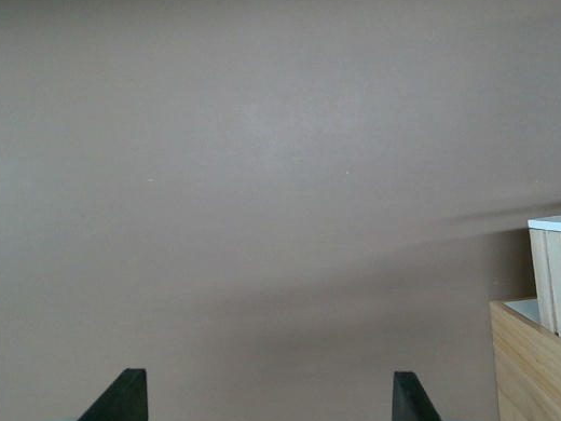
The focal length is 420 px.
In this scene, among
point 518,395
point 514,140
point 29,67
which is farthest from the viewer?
point 29,67

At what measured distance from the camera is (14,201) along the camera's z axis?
0.61m

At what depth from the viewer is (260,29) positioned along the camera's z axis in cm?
56.5

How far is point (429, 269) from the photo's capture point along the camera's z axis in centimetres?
56.8

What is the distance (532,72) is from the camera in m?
0.54

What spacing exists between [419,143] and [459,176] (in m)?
0.07

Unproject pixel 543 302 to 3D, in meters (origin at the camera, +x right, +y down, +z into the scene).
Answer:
(0.288, 0.101, 0.441)

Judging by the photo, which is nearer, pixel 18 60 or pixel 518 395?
pixel 518 395

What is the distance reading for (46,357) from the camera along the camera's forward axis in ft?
2.04

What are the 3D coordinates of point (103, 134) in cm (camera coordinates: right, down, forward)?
(-24.6, -10.5, 59.2)

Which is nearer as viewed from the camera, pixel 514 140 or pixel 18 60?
pixel 514 140

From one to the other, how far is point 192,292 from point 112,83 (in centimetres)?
30.9

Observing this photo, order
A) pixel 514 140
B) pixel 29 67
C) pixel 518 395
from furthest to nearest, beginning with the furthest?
1. pixel 29 67
2. pixel 514 140
3. pixel 518 395

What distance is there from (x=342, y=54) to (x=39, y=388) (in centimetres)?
65.0

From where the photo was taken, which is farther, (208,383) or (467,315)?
(208,383)

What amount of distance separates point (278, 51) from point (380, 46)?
0.443 feet

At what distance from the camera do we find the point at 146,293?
0.60 m

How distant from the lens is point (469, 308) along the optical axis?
0.57 m

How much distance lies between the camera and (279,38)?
1.849 feet

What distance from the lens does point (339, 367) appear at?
1.926 feet

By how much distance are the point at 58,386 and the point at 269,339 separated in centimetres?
32.4

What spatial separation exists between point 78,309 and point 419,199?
510 mm

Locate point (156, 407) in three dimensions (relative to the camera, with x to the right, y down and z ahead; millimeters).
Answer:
(-181, 289, 610)
